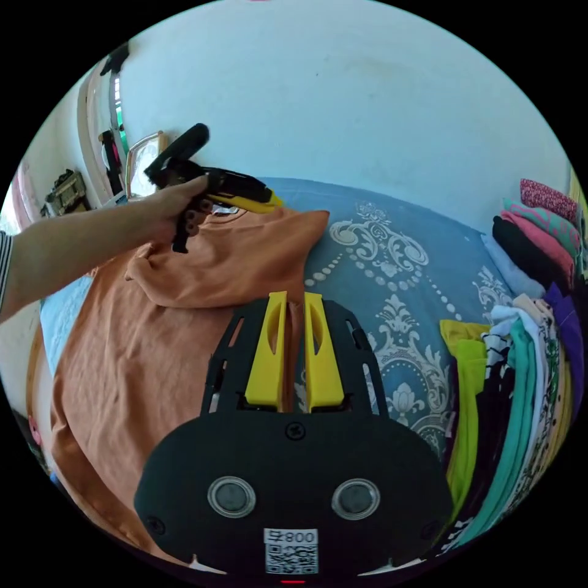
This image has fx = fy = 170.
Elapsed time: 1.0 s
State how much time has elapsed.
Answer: The elapsed time is 1.0 s.
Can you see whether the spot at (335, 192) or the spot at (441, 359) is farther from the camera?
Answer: the spot at (335, 192)
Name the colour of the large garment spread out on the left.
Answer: Orange-brown.
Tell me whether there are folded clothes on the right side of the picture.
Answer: Yes, there are.
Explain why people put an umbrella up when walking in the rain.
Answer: They put it up to keep themselves dry.
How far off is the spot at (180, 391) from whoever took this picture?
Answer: 20.7 centimeters
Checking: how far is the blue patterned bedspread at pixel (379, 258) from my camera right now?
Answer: 38.2 centimeters
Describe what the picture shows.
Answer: A person's arm holds a black and yellow gripper over a garment on a bed, with another gripper in the foreground and stacks of folded clothes to the right.
